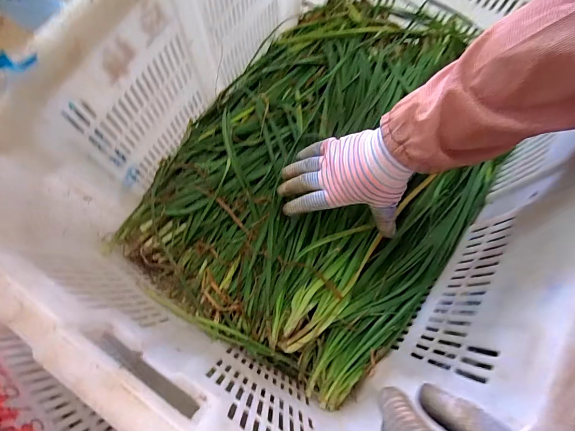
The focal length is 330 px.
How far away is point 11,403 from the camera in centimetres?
26.4

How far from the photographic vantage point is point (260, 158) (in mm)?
475

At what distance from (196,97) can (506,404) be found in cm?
50.6

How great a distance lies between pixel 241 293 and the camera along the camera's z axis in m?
0.442

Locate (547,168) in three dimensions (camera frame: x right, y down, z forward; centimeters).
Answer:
(26.0, -4.8, 34.8)

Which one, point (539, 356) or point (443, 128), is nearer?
point (539, 356)

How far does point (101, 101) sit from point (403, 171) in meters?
0.332

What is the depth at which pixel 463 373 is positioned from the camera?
11.35 inches

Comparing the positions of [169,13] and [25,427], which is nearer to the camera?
[25,427]

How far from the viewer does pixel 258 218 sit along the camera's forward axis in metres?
0.461

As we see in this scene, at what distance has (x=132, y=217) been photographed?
0.473 metres

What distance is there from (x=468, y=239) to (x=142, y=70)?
1.461 feet

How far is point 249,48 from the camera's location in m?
0.571

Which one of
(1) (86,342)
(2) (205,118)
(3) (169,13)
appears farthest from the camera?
(2) (205,118)

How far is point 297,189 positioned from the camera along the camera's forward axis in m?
0.407

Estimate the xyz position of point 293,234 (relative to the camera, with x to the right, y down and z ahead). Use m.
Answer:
(0.006, 0.026, 0.445)

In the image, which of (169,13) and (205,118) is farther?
(205,118)

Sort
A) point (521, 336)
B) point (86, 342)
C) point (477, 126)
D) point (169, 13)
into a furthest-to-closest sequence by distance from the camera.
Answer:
point (169, 13) → point (477, 126) → point (521, 336) → point (86, 342)

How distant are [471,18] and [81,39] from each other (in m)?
0.579

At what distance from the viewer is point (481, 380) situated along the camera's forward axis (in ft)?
0.875

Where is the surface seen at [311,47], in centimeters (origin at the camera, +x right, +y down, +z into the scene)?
(4.0, -28.7, 54.7)

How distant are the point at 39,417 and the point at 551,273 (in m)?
0.432

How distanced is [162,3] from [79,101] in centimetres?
14.0
